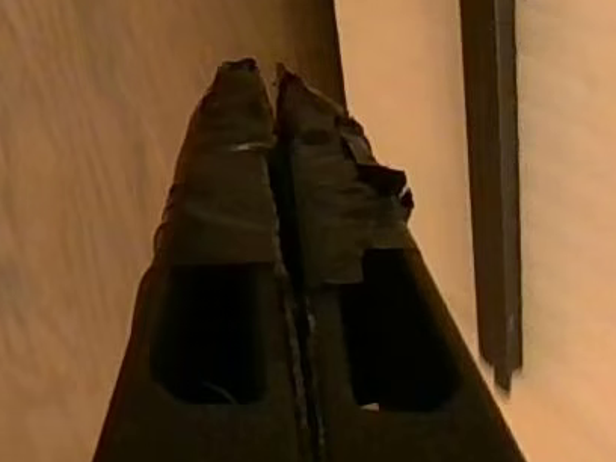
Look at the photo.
Measured in 3D, the distance from the spot at x=369, y=82 to the spot at x=517, y=197 is 0.131 meters.
The camera sees the spot at x=572, y=341 at a depth of 0.454 meters.
The camera is separated from the spot at x=482, y=207 by 0.452 meters.
Measured from the camera, the spot at x=49, y=178 is 0.626 meters away.
